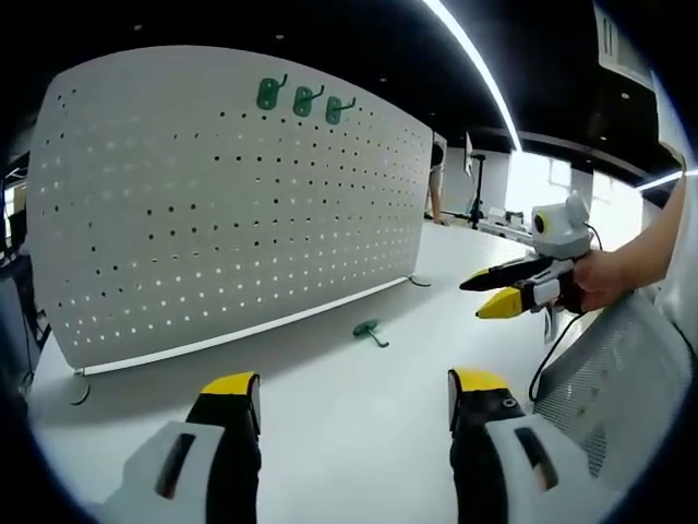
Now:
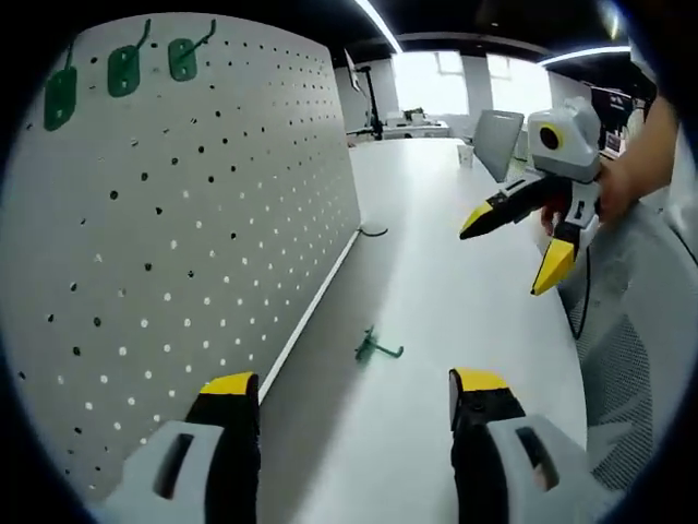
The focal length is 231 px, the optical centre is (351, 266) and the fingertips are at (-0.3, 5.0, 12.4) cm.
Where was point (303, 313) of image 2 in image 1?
[329, 302]
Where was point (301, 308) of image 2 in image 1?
[329, 298]
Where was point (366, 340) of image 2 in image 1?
[366, 327]
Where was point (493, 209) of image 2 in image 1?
[489, 273]
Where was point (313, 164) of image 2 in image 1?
[391, 209]
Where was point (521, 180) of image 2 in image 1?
[521, 259]
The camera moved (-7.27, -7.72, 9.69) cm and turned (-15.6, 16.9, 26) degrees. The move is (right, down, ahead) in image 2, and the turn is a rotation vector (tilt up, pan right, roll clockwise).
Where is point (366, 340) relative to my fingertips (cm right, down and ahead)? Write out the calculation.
Match in image 1: (366, 327)
Lens distortion: small
Without the rotation = (366, 327) rotated by (15.6, -16.9, -26) degrees = (310, 268)
Shift in y = 268 - 340 = -72 px
Pixels from centre = 268 - 266 = 2 px
Depth = (focal length × move down - pixels from centre × move ahead) / shift = (231 × (-7.72) - 2 × 9.69) / (-72) = (-1783.32 - 19.38) / (-72) = -1802.7 / (-72) = 25.0 cm
Right of the camera ≈ 1.6 cm
Down from the camera ≈ 8.3 cm
From the fingertips = (right, down, depth) - fingertips = (1.6, 8.3, 25.0) - (-0.3, 5.0, 12.4) = (1.9, 3.3, 12.6) cm
Is that point where the fingertips would close? no
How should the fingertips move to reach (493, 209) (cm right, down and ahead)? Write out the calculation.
Match in image 1: (489, 273)
Lens distortion: significant, but it mostly cancels in the depth
Without the rotation = (489, 273) rotated by (15.6, -16.9, -26) degrees = (392, 170)
Shift in x = 392 - 493 = -101 px
Pixels from centre = 392 - 351 = 41 px
Depth = (focal length × move right - pixels from centre × move ahead) / shift = (231 × (-7.27) - 41 × 9.69) / (-101) = (-1679.37 - 397.29) / (-101) = -2076.66 / (-101) = 20.6 cm
Right of the camera ≈ 15.0 cm
Down from the camera ≈ -6.1 cm
From the fingertips = (right, down, depth) - fingertips = (15.0, -6.1, 20.6) - (-0.3, 5.0, 12.4) = (15.3, -11.1, 8.2) cm
Is that point where the fingertips would close? no
